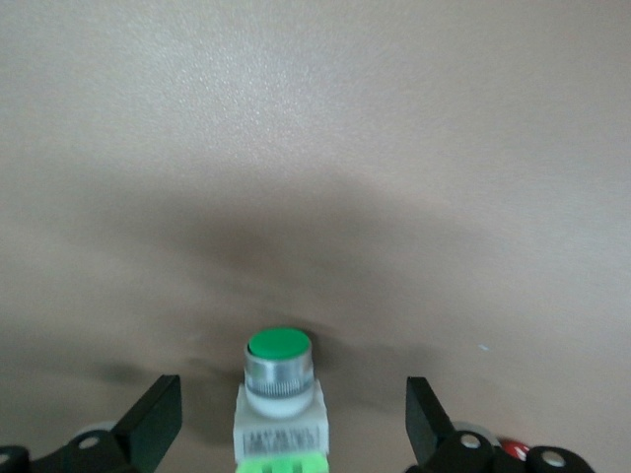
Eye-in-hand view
Operator: how long the green button at pixel [274, 344] in real life
Use a full sentence.
Robot: The longest side of the green button at pixel [274, 344] is approximately 0.024 m.
Operator: What depth would a depth sensor at the camera report for the green button at pixel [274, 344]? Use a full sentence.
Robot: The camera depth at the green button at pixel [274, 344] is 0.155 m.
